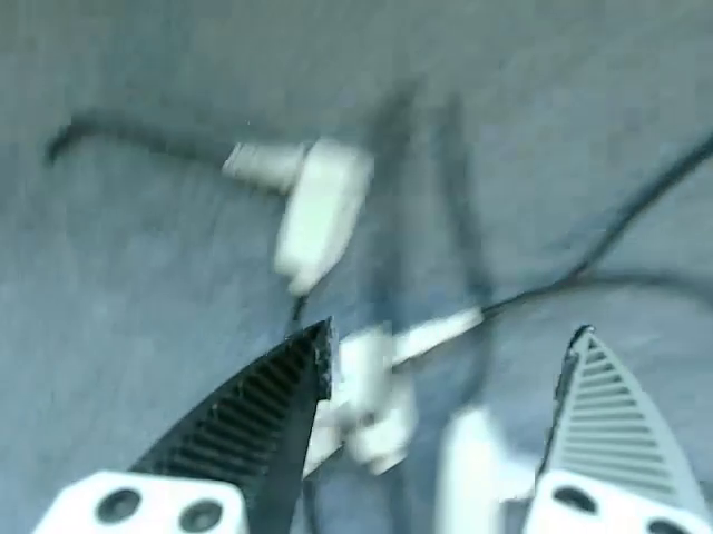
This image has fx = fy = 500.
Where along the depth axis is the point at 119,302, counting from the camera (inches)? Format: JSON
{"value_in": 10.9}

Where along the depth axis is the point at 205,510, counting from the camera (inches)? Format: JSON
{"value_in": 2.9}

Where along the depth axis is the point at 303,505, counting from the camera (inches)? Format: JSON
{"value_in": 9.9}

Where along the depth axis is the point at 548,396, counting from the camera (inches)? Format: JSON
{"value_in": 8.5}

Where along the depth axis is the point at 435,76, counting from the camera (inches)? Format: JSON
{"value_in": 8.8}

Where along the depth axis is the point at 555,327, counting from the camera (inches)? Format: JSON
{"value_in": 8.5}

